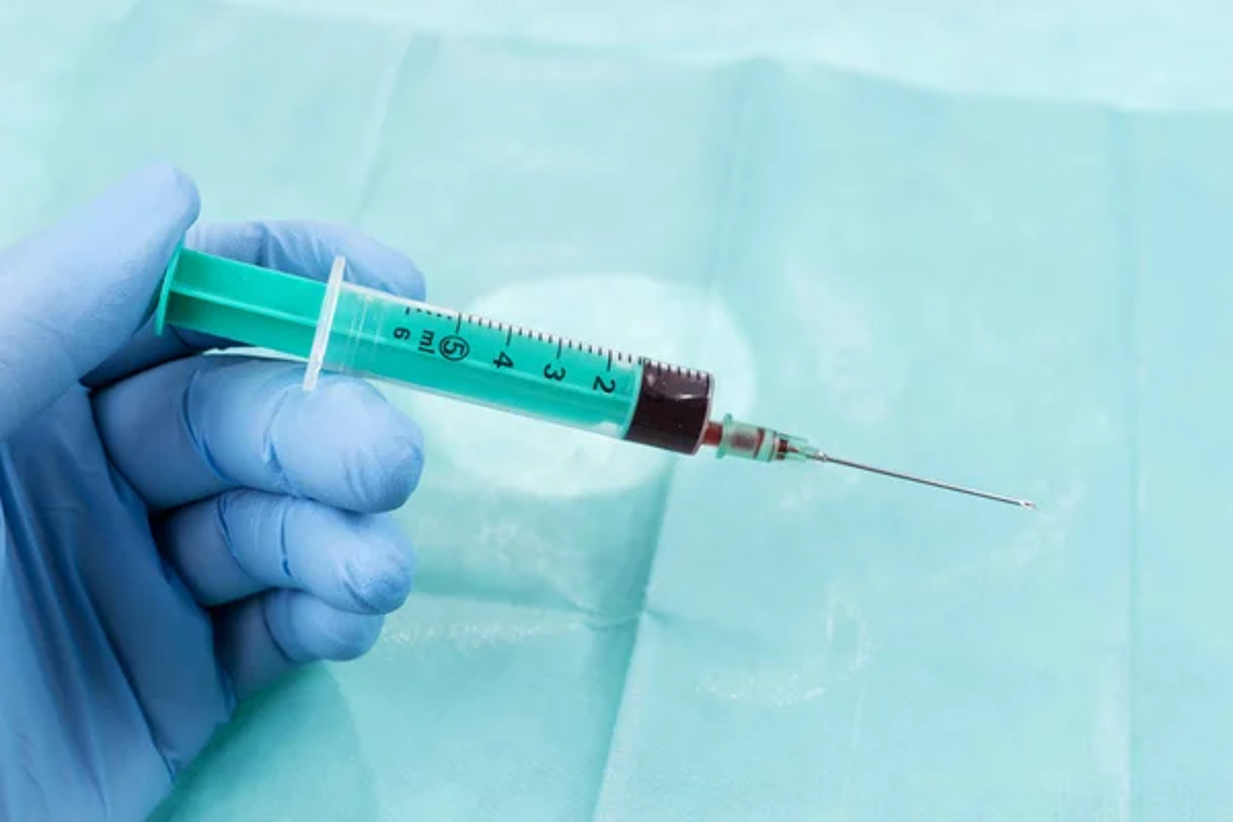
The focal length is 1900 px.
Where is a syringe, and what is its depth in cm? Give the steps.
Location: (475, 360)
Edge pixels: (167, 280), (1030, 502)
Apparent span = √((1030 - 167)² + (502 - 280)²) = 891 px
Real span ≈ 14.0 cm
Depth = focal length · real span / apparent span = 1900 · 14.0 / 891 = 29.9 cm
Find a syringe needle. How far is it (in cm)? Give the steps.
Location: (921, 479)
Edge pixels: (808, 455), (1034, 506)
Apparent span = √((1034 - 808)² + (506 - 455)²) = 232 px
Real span ≈ 3.7 cm
Depth = focal length · real span / apparent span = 1900 · 3.7 / 232 = 30.3 cm
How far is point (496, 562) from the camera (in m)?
0.341
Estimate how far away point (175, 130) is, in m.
0.398
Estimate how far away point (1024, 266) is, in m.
0.377
